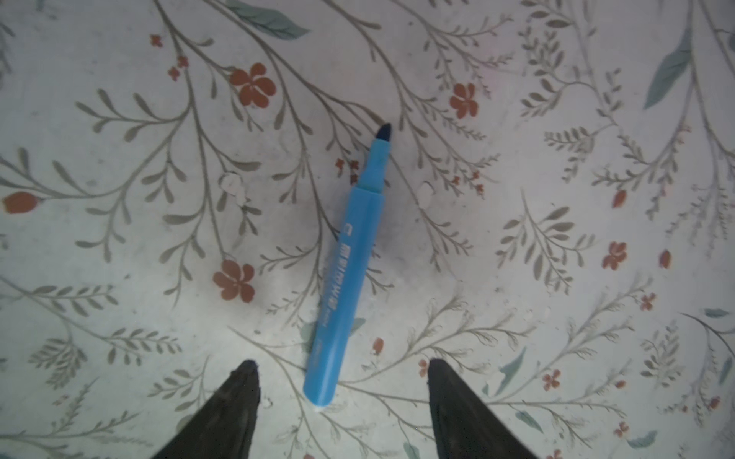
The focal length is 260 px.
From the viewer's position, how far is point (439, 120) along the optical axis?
11.5 centimetres

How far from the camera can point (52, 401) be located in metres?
0.111

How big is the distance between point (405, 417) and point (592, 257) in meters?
0.136

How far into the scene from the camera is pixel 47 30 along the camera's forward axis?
87 millimetres

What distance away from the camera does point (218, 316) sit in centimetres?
11.6

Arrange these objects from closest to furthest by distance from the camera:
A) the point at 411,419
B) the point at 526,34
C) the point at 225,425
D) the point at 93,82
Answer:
the point at 225,425 < the point at 93,82 < the point at 526,34 < the point at 411,419

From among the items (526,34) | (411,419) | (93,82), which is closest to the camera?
(93,82)

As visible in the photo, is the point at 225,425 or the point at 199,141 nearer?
the point at 225,425

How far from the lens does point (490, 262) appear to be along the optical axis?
0.441 ft

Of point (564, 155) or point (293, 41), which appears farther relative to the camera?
point (564, 155)

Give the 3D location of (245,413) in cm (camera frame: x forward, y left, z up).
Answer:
(7.9, 3.0, -5.3)

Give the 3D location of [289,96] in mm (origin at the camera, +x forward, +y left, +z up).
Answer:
(103, 23, 49)

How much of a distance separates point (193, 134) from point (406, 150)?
0.287 ft

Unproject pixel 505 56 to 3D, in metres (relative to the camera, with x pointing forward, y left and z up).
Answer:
(0.114, -0.071, 0.071)

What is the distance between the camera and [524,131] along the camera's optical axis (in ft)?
0.404

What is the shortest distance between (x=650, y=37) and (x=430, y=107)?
0.382 ft

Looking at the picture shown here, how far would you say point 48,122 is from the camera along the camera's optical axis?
0.091 m

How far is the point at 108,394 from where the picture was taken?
114 mm

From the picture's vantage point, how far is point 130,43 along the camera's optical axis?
0.299 feet

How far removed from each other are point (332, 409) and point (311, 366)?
35mm

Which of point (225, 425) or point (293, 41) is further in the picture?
point (293, 41)

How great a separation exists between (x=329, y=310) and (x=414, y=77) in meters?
0.101

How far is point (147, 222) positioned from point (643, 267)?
0.863 ft
